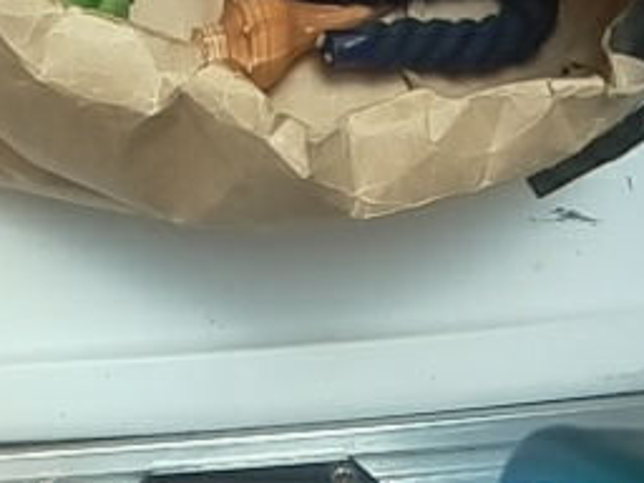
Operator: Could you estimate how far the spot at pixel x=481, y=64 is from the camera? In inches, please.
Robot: 11.6 inches
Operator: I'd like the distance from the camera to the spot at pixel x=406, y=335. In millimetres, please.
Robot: 304 millimetres
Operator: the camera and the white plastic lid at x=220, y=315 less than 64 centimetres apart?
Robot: yes
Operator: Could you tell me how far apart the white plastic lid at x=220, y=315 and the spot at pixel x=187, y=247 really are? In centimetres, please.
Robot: 2.6 centimetres
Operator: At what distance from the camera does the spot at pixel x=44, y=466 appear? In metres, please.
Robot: 0.286 metres
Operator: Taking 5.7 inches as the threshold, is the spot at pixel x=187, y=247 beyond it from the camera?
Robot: yes
